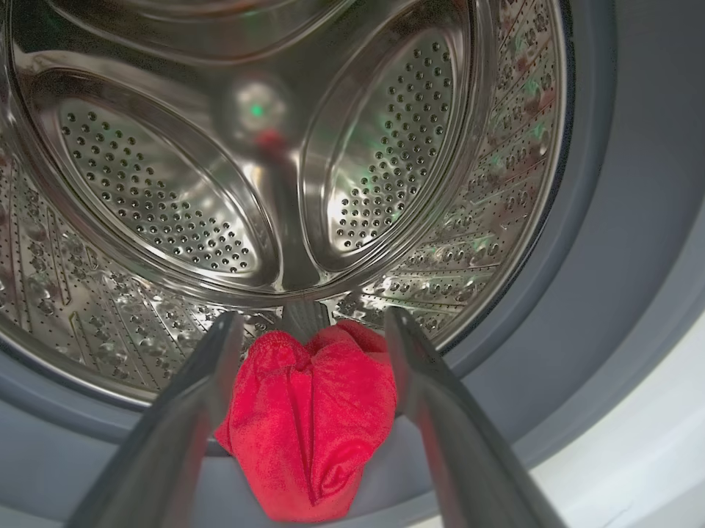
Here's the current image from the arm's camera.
1. Looking at this photo, what's the depth of the spot at (45, 30)? Report lengths in centimeters. Round it. Leave out the unit.
32
2. Looking at this photo, what's the depth of the spot at (271, 86)? Report lengths in centimeters. Round it. Leave out the unit.
39
3. Looking at this photo, what's the depth of the spot at (596, 350)? Report lengths in centimeters. Round it. Leave out the unit.
14
4. Looking at this photo, what's the depth of the spot at (226, 446)? Report lengths in centimeters. Round it. Leave out the unit.
20
5. Looking at this photo, what's the depth of the spot at (106, 206)? Report lengths in centimeters. Round it. Leave out the unit.
43
6. Looking at this photo, what's the depth of the spot at (421, 474)? Report lengths in centimeters. Round it. Leave out the unit.
18
7. Work out how far the spot at (352, 393) is from the camera's viewpoint. Report lengths in centimeters. Round it. Leave out the unit.
20
8. Distance from the spot at (421, 474) to the spot at (596, 350)? Report lengths in centimeters. Round it. Leave out the unit.
10
